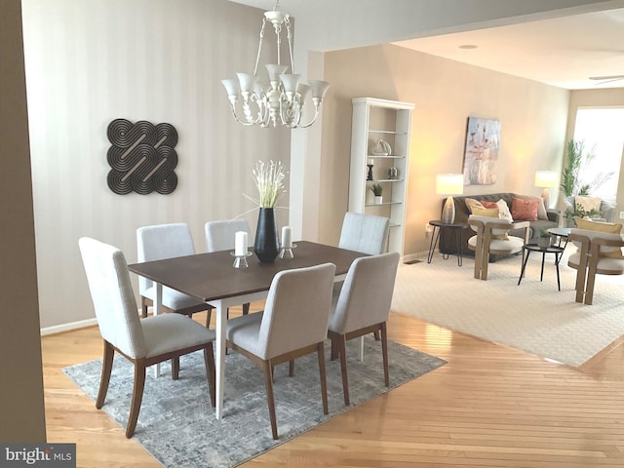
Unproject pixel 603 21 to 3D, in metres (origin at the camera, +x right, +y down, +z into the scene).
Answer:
(2.77, -2.02, 4.74)

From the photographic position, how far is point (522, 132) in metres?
8.63

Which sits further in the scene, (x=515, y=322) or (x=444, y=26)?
(x=515, y=322)

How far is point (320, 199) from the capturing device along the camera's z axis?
18.5 ft

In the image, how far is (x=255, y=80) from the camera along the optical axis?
2.97 m

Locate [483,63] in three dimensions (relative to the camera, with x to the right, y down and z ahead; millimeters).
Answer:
(2457, -2443, 7145)

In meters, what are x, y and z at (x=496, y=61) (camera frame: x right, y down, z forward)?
(2.58, -2.40, 6.93)

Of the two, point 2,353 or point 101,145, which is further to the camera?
point 101,145

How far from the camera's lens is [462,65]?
7.11m

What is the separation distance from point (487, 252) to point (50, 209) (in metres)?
4.65

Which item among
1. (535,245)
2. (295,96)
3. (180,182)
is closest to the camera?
(295,96)

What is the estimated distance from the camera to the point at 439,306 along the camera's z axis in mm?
4879

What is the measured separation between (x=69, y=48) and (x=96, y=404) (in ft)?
8.16

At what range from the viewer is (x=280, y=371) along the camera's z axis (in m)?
3.31

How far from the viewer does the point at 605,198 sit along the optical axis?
369 inches

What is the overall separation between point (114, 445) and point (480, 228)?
15.8 ft

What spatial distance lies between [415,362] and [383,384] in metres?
0.46

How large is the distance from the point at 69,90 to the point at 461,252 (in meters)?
5.32

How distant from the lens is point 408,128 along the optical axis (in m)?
6.16

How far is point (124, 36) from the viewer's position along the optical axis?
3861 millimetres

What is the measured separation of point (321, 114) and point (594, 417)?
3.63m

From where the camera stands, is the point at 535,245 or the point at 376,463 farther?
the point at 535,245

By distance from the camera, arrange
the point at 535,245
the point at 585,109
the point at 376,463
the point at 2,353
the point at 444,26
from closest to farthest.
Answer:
the point at 2,353 → the point at 376,463 → the point at 444,26 → the point at 535,245 → the point at 585,109
